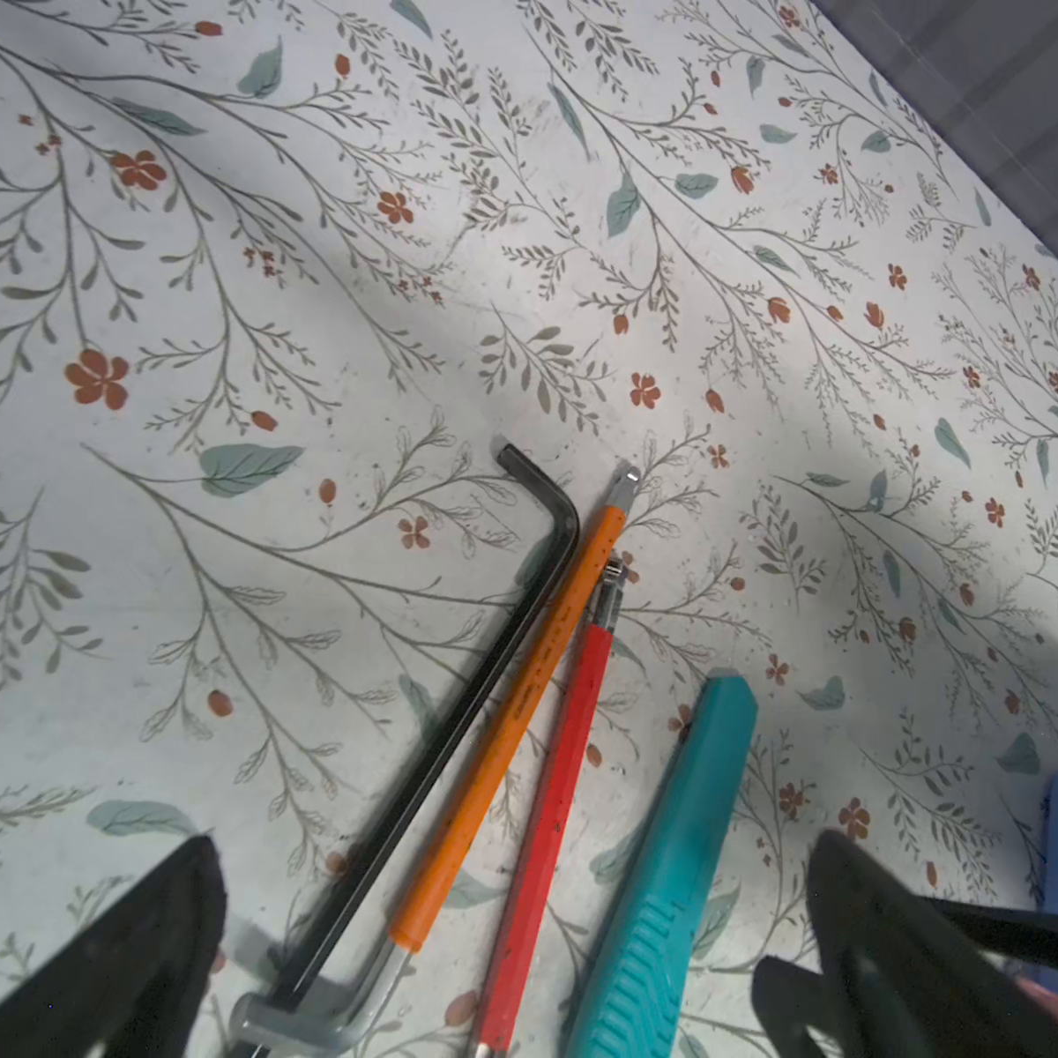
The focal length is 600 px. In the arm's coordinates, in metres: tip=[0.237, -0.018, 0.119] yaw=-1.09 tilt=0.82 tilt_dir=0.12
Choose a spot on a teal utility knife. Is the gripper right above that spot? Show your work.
Teal utility knife: at (632, 997)
Where the gripper would land: (385, 796)
Gap right in the image: about 0.081 m
Gap up in the image: about -0.059 m
Image right, in the arm's axes = (cos(yaw), sin(yaw)) = (cos(-1.09), sin(-1.09)) = (0.462, -0.887)
Image up, in the arm's axes = (-sin(yaw), cos(yaw)) = (0.887, 0.462)
Move = gap right * image right + gap up * image up = 0.081 * (0.462, -0.887) + (-0.059) * (0.887, 0.462) = (-0.015, -0.099) m
Goal = tip + move = (0.237, -0.018) + (-0.015, -0.099) = (0.222, -0.117) m
Length of the move = sqrt((-0.015)^2 + (-0.099)^2) = 0.100 m
Lined up (within 0.02 m)? 0.100 >= 0.02, so no
